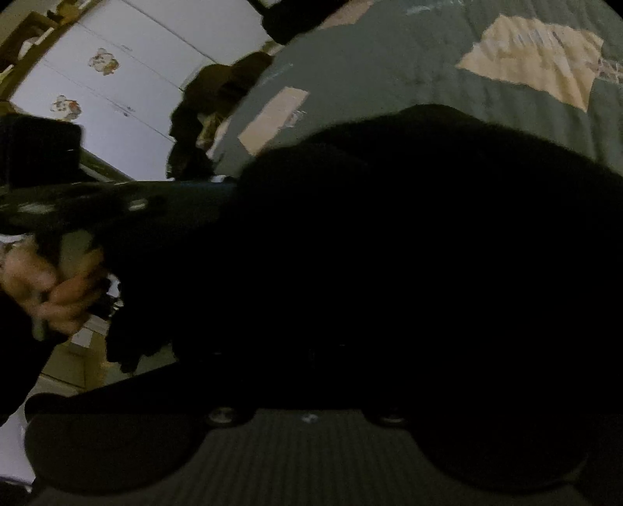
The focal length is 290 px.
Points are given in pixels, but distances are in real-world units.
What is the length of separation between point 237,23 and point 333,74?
1607mm

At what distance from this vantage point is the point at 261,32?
56.64 inches

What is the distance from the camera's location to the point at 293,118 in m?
0.491

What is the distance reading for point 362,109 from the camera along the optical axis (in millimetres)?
357

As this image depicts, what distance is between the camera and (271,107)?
612mm

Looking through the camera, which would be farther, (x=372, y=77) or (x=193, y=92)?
(x=193, y=92)

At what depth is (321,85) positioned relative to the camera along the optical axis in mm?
489

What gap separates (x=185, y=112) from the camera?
42.87 inches

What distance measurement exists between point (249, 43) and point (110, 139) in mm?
1163

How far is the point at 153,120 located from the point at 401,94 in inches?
78.18

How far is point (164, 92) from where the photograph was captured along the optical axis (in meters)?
1.660

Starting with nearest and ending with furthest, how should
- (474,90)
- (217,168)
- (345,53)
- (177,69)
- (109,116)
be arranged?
(474,90) < (345,53) < (217,168) < (109,116) < (177,69)

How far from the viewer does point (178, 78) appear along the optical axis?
1.701m

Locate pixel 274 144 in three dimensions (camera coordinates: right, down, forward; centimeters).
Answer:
(-6.0, -21.0, 49.0)

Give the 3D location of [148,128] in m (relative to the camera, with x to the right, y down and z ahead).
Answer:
(-1.122, -0.935, 1.666)

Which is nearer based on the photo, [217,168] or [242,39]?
[217,168]

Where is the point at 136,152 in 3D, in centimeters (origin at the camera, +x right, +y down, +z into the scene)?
(-119.0, -75.5, 165.5)

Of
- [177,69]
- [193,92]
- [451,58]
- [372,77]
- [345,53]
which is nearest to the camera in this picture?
[451,58]

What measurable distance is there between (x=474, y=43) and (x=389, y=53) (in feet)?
0.527

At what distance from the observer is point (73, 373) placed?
6.233ft

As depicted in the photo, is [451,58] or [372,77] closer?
[451,58]

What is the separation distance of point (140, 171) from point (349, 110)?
1858mm

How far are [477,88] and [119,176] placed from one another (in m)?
2.075
